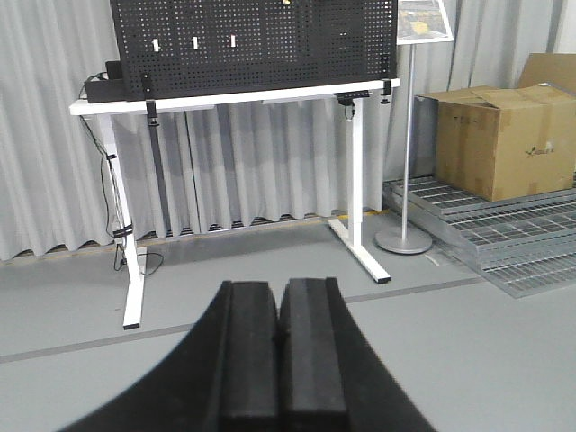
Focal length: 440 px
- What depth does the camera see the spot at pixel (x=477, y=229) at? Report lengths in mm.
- roughly 2040 mm
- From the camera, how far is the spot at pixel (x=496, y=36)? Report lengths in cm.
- roughly 256.4 cm
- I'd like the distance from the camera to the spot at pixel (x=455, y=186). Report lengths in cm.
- roughly 236.6 cm
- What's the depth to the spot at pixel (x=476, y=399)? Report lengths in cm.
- roughly 129.2 cm
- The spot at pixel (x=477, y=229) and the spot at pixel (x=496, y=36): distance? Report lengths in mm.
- roughly 1245 mm
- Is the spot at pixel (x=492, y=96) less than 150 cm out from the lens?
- no
